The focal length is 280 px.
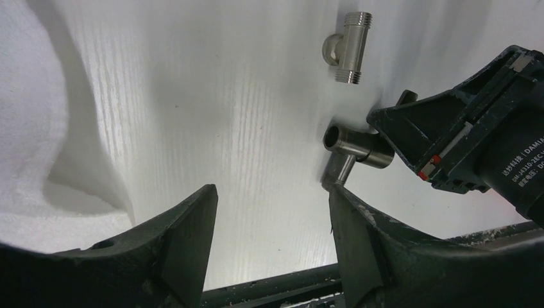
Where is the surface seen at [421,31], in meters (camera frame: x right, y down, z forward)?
(0.141, -0.120, 0.266)

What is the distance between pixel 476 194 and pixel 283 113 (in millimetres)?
328

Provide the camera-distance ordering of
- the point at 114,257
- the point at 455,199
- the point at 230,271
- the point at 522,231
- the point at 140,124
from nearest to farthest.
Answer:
1. the point at 114,257
2. the point at 140,124
3. the point at 230,271
4. the point at 455,199
5. the point at 522,231

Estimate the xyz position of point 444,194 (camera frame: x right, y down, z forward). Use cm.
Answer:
(21.8, 5.1, 35.8)

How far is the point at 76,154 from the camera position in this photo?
0.616ft

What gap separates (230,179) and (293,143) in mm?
64

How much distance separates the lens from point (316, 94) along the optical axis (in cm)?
24.4

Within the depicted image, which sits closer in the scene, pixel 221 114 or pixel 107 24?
pixel 107 24

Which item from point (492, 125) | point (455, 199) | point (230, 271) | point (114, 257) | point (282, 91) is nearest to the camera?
point (114, 257)

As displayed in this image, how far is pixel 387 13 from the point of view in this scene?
0.246m

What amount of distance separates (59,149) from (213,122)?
0.334 feet

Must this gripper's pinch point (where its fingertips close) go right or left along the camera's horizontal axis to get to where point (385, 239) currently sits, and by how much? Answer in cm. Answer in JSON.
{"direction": "right", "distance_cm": 3.2}

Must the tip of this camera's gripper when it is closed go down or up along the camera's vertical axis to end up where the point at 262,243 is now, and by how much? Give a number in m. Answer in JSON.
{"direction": "down", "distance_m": 0.068}

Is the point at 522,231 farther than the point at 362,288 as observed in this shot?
Yes

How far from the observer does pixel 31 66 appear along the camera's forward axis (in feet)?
0.480

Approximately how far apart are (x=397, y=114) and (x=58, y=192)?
25.8 centimetres

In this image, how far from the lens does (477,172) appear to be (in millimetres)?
183

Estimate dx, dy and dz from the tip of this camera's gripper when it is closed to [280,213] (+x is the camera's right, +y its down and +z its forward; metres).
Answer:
(0.006, 0.038, 0.119)

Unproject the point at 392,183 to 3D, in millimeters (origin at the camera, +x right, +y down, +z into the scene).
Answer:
(133, 32, 315)

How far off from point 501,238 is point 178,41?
1.865 ft

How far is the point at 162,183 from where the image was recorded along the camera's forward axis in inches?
8.52

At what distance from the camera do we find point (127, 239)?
0.268 feet

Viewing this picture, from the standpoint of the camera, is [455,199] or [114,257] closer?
[114,257]

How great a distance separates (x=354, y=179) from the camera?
0.955ft

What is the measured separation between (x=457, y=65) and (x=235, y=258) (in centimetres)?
30.9

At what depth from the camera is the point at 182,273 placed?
9.8cm

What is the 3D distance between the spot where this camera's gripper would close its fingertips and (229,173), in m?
0.094
